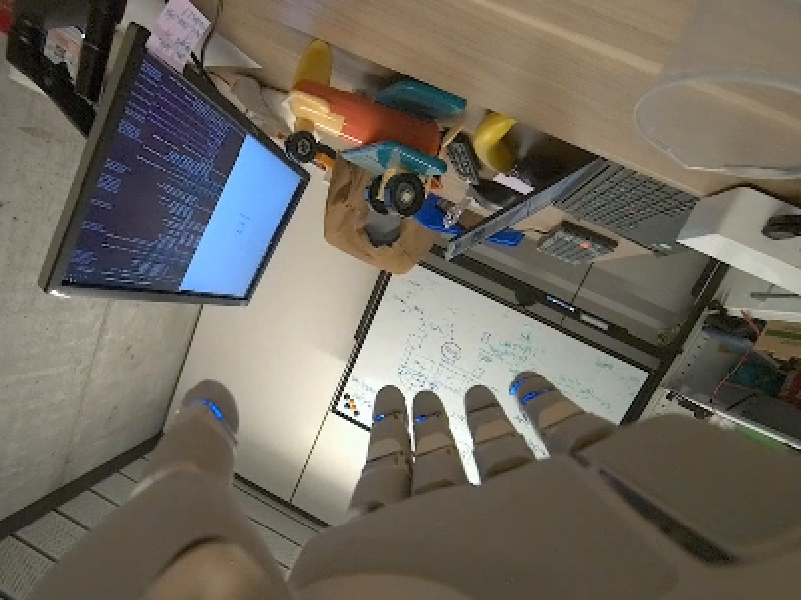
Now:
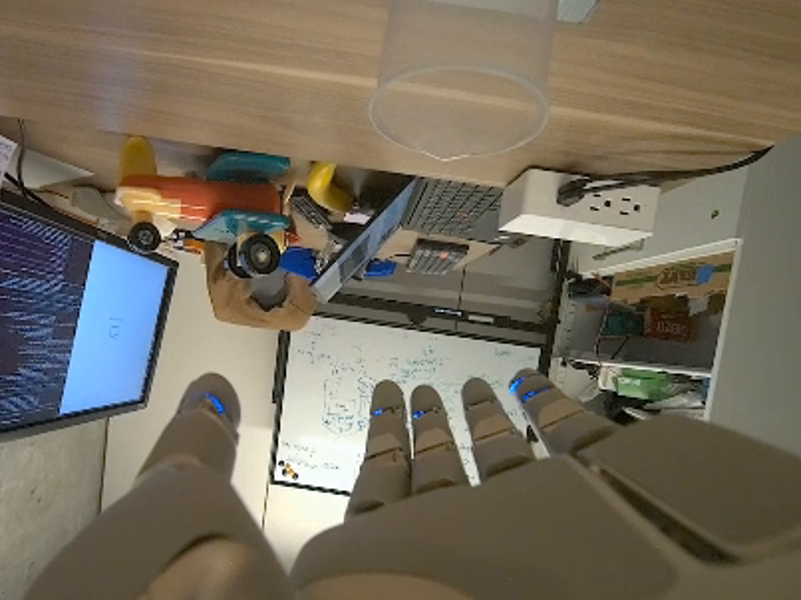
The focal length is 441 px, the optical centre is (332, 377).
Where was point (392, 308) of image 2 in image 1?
[502, 282]
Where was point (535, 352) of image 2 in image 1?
[641, 375]
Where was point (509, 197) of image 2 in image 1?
[703, 210]
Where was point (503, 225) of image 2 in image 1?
[684, 238]
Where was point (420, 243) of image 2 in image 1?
[564, 225]
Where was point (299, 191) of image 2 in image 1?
[461, 138]
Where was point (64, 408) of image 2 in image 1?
[183, 285]
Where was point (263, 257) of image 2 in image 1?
[407, 197]
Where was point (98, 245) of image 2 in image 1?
[249, 140]
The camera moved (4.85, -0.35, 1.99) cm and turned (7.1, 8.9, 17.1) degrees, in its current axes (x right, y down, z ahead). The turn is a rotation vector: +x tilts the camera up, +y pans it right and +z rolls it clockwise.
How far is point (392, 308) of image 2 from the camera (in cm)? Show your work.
In image 1: (502, 282)
Lens distortion: small
With the camera's turn undone = (502, 282) rotated by (-7.1, -8.9, -17.1) degrees = (400, 307)
Parallax in x = 400 - 392 = 8 px, too small to triangulate
Estimated depth ≈ 205.4 cm
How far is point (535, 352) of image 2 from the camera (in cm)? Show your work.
In image 1: (641, 375)
Lens distortion: small
With the camera's turn undone = (641, 375) rotated by (-7.1, -8.9, -17.1) degrees = (543, 354)
Parallax in x = 543 - 535 = 8 px, too small to triangulate
Estimated depth ≈ 201.4 cm
